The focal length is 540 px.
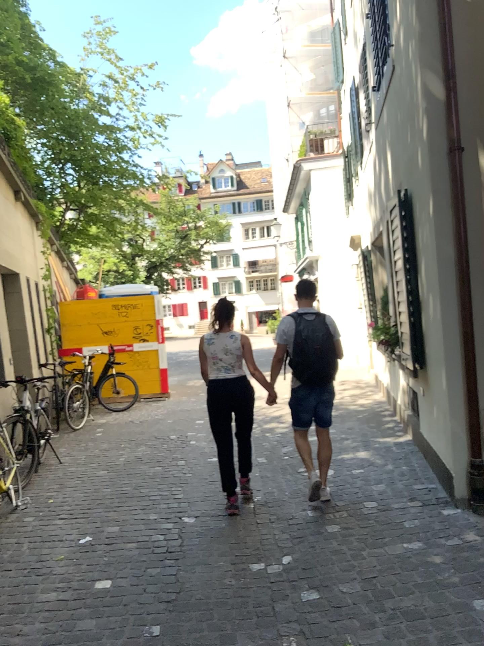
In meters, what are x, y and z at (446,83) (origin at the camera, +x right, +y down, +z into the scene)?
(1.37, -1.60, 3.65)

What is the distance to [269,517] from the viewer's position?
13.3 ft

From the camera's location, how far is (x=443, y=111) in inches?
144

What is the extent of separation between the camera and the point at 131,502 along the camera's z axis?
4.54 meters

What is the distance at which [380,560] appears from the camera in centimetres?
317

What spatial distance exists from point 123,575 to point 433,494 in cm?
234

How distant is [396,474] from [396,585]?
1.85 meters

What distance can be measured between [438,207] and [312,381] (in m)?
1.54

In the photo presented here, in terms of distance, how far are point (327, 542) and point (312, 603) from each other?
73cm

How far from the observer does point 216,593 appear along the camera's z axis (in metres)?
2.97

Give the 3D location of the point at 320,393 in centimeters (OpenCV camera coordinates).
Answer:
(60, 56, 419)

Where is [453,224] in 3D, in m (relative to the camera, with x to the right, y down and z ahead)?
(1.42, -0.65, 3.64)

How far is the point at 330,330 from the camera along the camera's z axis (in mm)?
4113

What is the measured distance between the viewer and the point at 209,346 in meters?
4.38

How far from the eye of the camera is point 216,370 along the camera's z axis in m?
4.32

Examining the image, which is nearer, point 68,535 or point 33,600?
point 33,600

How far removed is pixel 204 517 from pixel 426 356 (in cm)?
217

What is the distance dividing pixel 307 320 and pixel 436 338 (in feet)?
3.13

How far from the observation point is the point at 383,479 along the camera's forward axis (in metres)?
4.56
